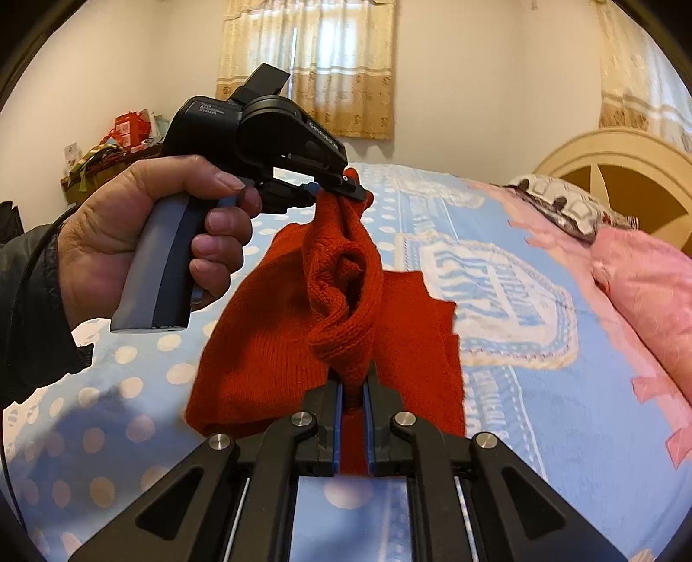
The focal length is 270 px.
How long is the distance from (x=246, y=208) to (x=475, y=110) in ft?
7.09

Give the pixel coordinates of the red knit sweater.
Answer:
(277, 346)

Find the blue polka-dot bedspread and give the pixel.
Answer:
(584, 432)

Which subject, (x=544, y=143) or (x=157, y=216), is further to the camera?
(x=544, y=143)

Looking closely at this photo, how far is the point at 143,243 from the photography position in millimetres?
105

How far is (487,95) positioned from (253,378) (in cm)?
228.8

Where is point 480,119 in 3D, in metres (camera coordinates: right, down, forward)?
(1.010, -1.367, 1.503)

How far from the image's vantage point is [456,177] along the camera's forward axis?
110.6 centimetres

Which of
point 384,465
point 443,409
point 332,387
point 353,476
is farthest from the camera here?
point 443,409

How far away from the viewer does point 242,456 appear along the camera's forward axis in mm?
61

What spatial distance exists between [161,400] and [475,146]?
2.26 m

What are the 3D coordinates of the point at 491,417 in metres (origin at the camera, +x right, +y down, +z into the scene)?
(0.125, 0.105, 0.191)

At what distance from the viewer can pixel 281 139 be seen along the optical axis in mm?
129

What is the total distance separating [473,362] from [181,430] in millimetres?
281

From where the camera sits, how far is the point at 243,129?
115mm

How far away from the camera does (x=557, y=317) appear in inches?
12.13

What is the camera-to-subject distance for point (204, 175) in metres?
0.11

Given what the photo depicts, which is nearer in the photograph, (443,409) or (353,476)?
(353,476)

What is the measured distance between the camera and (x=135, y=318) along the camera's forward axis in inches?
3.80
